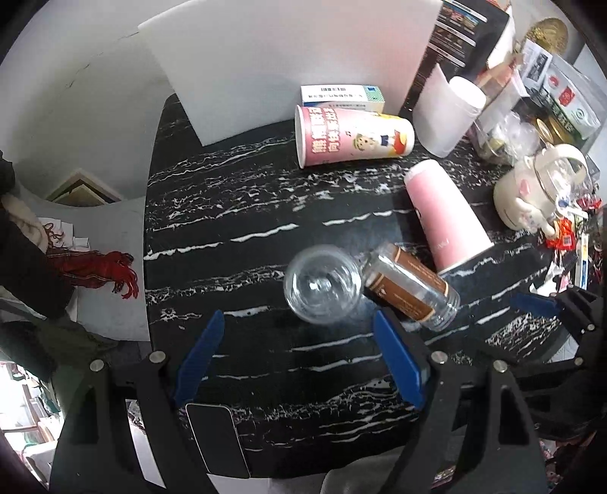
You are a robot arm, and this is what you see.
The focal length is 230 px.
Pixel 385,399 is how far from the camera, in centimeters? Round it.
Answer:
Looks like 26 centimeters.
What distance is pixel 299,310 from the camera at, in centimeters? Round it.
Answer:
Its depth is about 17 centimeters.
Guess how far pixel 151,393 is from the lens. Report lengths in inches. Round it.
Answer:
I'd estimate 2 inches.
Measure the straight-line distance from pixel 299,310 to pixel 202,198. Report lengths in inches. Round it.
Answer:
Close to 10 inches.
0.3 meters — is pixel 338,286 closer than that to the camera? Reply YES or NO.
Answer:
YES
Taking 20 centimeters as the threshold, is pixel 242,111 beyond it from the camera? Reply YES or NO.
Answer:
YES
